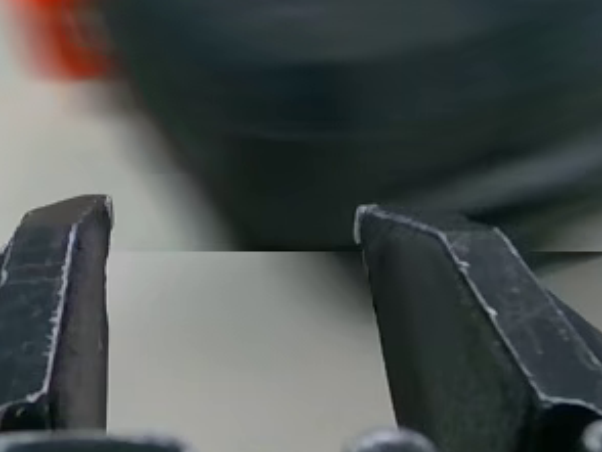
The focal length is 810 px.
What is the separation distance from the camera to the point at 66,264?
0.242 feet

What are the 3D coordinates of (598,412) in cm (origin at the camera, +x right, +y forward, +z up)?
(2.2, 6.6, -1.4)

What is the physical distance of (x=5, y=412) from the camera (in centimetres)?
5.9

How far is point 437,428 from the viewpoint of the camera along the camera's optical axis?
3.25 inches

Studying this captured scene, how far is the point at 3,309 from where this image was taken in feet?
0.22

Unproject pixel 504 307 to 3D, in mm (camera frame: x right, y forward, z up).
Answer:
(18, 75, -7)

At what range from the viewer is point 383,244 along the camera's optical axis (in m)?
0.10

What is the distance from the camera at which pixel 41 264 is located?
7.4 cm

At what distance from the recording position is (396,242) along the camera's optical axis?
0.10 m

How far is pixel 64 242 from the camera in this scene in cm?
7.7

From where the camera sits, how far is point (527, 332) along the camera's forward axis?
0.238 ft
